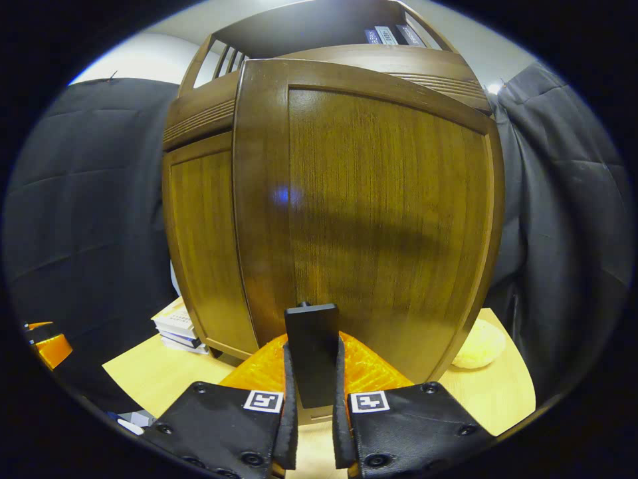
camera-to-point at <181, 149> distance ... 26 centimeters
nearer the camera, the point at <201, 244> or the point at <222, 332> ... the point at <201, 244>
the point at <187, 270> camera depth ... 33 centimeters
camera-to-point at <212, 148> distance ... 25 centimeters
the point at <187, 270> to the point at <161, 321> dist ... 28 centimeters
